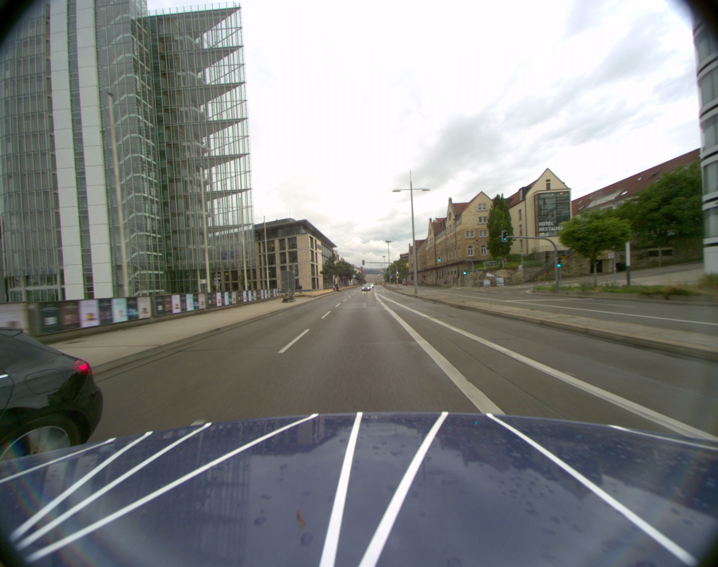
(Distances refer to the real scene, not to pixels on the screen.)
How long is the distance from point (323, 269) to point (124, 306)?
69318 millimetres

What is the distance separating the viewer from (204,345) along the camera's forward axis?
294 inches

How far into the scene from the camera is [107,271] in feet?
156

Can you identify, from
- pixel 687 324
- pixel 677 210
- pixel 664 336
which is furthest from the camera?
pixel 677 210

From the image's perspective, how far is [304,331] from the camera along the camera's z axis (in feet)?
29.9

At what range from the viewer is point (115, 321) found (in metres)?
8.86

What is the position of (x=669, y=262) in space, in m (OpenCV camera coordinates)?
(50.02, -3.80, 40.77)

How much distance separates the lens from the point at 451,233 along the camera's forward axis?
206 feet

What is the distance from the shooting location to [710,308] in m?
12.1

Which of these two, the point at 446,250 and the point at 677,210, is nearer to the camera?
the point at 677,210

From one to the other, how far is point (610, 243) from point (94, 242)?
7513 centimetres

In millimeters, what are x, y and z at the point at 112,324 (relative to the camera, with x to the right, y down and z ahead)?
(-8568, 1333, 8705)

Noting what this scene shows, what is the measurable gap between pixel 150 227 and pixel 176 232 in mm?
5824

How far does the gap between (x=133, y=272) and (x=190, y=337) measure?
5735 cm

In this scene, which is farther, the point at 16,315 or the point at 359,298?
the point at 359,298

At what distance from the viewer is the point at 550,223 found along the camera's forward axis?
4611cm

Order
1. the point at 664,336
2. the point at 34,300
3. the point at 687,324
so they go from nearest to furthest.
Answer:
the point at 664,336
the point at 687,324
the point at 34,300

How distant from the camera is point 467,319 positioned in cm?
1040

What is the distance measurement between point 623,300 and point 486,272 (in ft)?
98.1

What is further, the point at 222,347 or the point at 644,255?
the point at 644,255

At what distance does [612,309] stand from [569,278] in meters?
34.2

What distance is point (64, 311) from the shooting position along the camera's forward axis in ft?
24.0

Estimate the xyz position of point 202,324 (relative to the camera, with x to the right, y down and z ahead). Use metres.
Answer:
(-6.76, 1.62, 10.75)
